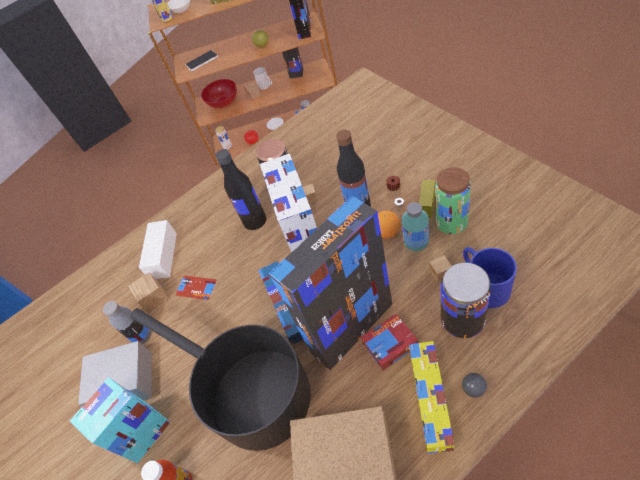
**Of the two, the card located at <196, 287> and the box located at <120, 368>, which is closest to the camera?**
The box.

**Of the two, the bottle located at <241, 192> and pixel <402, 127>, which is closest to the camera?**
The bottle located at <241, 192>.

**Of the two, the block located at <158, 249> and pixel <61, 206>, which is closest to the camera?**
The block located at <158, 249>.

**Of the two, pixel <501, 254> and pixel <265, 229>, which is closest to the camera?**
Pixel <501, 254>.

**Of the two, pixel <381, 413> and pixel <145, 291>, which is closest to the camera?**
Pixel <381, 413>.

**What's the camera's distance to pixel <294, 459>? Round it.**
About 0.80 meters.

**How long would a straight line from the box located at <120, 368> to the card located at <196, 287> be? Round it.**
About 0.24 meters.

